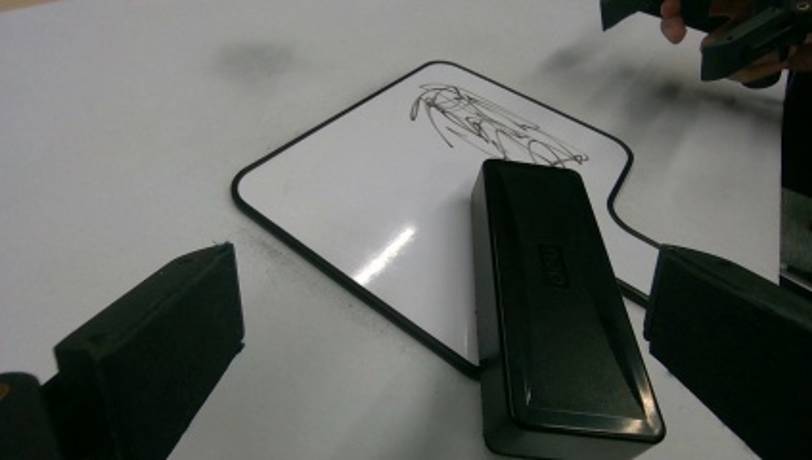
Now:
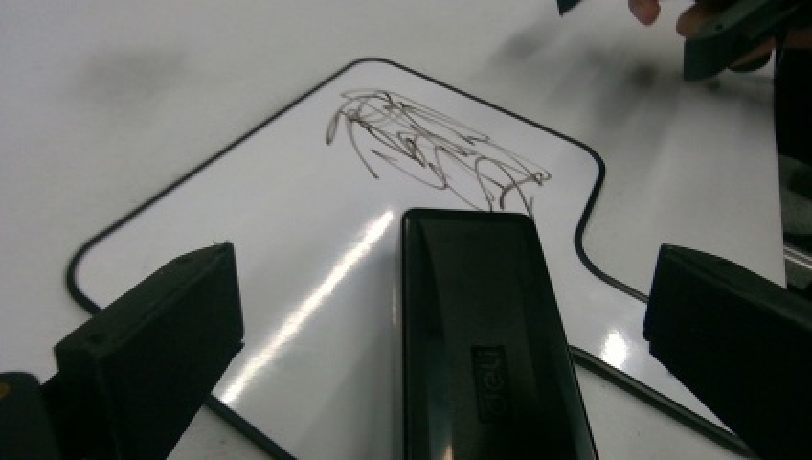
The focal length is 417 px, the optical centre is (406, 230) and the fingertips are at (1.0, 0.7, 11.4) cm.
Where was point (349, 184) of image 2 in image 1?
[430, 150]
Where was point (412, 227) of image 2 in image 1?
[490, 170]
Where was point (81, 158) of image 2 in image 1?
[225, 115]
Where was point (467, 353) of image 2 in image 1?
[535, 247]
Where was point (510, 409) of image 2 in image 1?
[567, 282]
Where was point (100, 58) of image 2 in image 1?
[230, 45]
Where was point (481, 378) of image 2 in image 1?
[545, 262]
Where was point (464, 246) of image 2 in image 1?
[530, 185]
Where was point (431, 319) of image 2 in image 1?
[509, 225]
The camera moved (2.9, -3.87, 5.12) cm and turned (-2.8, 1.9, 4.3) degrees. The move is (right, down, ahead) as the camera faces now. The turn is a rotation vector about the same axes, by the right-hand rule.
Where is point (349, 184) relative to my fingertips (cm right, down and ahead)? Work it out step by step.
Same point in image 1: (430, 150)
Lens distortion: small
With the camera's turn undone = (430, 150) rotated by (2.8, -1.9, -4.3) degrees = (409, 128)
Disparity in x = 409 - 349 = 60 px
Pixels from centre = 409 - 406 = 3 px
Depth = (focal length * move right - pixels from centre * move ahead) / disparity = (417 * 2.9 - 3 * 5.12) / 60 = (1209.3 - 15.36) / 60 = 1193.94 / 60 = 19.9 cm
Right of the camera = (x - centre x) * depth / focal length = (349 - 406) * 19.9 / 417 = -2.7 cm
Down from the camera = (y - centre y) * depth / focal length = (184 - 230) * 19.9 / 417 = -2.2 cm
From the fingertips = (right, down, depth) - fingertips = (-2.7, -2.2, 19.9) - (1.0, 0.7, 11.4) = (-3.7, -2.9, 8.5) cm
Between the fingers? no
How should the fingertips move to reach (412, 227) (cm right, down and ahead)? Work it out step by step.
Same point in image 1: (490, 170)
Lens distortion: small
With the camera's turn undone = (490, 170) rotated by (2.8, -1.9, -4.3) degrees = (471, 144)
Disparity in y = 144 - 227 = -83 px
Pixels from centre = 144 - 230 = -86 px
Depth = (focal length * move down - pixels from centre * move ahead) / disparity = (417 * (-3.87) - (-86) * 5.12) / (-83) = (-1613.79 - (-440.32)) / (-83) = -1173.47 / (-83) = 14.1 cm
Right of the camera = (x - centre x) * depth / focal length = (412 - 406) * 14.1 / 417 = 0.2 cm
Down from the camera = (y - centre y) * depth / focal length = (227 - 230) * 14.1 / 417 = -0.1 cm
From the fingertips = (right, down, depth) - fingertips = (0.2, -0.1, 14.1) - (1.0, 0.7, 11.4) = (-0.8, -0.8, 2.7) cm
Between the fingers? no
